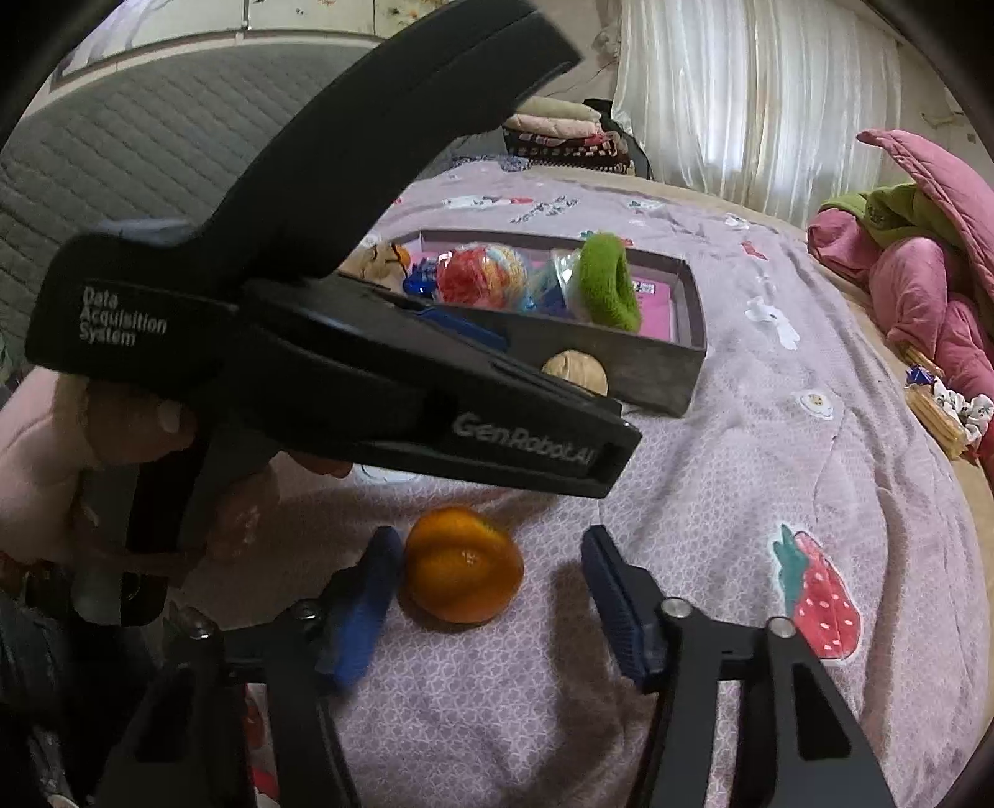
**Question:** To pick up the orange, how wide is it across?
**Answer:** Around 37 millimeters

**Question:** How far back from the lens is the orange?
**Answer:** Around 104 millimeters

